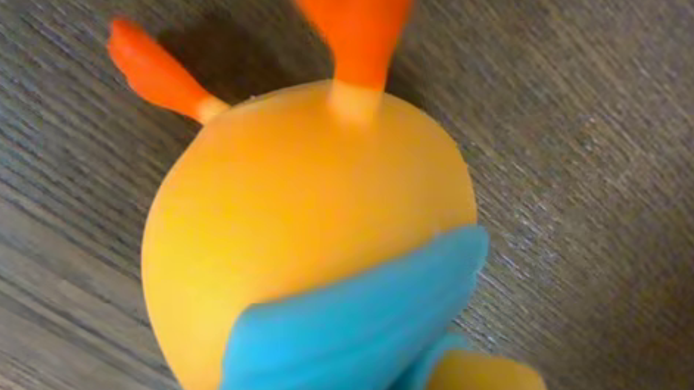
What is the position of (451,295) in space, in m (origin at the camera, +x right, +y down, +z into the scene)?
(0.016, 0.016, 0.075)

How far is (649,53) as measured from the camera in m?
0.109

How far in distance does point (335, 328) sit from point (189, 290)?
22mm

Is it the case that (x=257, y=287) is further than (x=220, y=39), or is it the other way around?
(x=220, y=39)

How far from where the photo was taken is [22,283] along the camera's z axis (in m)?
0.095

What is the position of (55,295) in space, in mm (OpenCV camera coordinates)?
(-61, 21, 97)

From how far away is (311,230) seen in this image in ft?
0.226

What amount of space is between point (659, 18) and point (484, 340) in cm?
8.3

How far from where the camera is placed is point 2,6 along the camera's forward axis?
0.084 metres

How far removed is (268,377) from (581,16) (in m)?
0.097

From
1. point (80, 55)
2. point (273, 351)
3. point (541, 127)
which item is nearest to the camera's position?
point (273, 351)

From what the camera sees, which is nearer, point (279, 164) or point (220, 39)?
point (279, 164)

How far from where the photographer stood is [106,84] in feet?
0.297

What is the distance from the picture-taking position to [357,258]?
0.229ft

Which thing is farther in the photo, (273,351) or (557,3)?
(557,3)

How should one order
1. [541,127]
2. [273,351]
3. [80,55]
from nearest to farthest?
[273,351]
[80,55]
[541,127]

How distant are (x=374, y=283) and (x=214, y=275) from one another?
23 mm

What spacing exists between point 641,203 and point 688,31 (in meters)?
0.040

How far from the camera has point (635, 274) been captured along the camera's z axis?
4.79 inches

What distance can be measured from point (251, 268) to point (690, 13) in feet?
0.366

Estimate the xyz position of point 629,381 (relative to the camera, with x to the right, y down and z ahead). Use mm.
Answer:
(75, 49, 129)

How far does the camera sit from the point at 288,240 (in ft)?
0.225

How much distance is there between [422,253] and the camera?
7.3 centimetres
